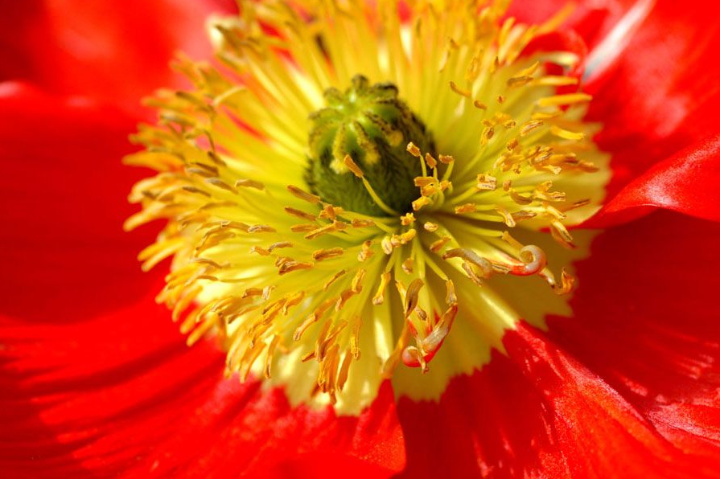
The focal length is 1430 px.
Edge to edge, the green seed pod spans 0.4 inches.
